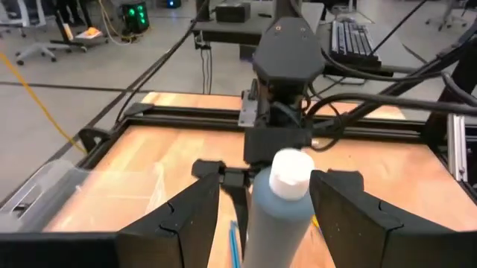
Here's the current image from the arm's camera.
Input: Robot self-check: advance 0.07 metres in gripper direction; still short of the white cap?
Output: No.
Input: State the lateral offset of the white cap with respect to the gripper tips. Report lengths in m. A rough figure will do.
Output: 0.02 metres right.
